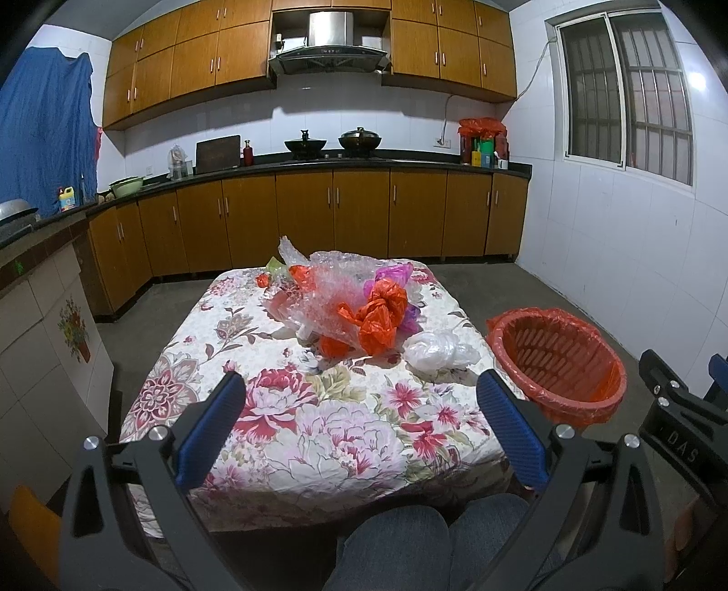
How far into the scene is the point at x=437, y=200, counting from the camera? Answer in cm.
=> 183 centimetres.
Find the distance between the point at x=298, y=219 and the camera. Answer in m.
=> 1.78 metres.
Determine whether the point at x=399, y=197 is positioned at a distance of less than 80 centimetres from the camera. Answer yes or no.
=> No.
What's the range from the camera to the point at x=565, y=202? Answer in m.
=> 1.47 metres.
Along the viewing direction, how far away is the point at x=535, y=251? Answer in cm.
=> 188 centimetres.
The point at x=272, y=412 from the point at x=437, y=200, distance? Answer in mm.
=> 1846 millimetres.
